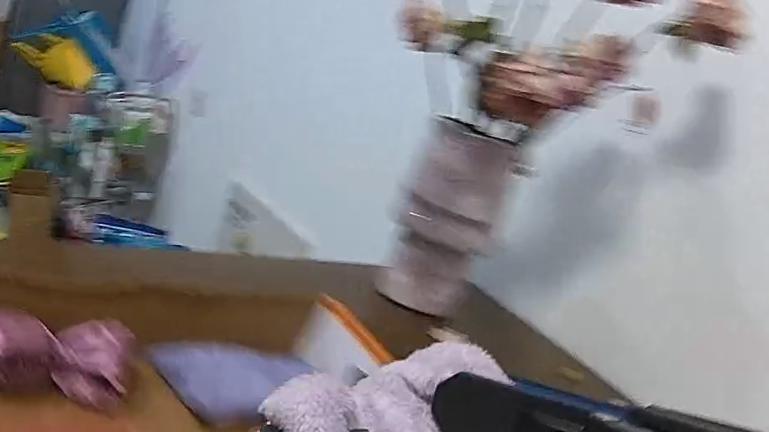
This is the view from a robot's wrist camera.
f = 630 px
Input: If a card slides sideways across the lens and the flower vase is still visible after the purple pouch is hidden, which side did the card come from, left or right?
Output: Left.
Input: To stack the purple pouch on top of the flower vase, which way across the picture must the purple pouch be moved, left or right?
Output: Right.
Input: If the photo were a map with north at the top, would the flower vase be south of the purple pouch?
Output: No.
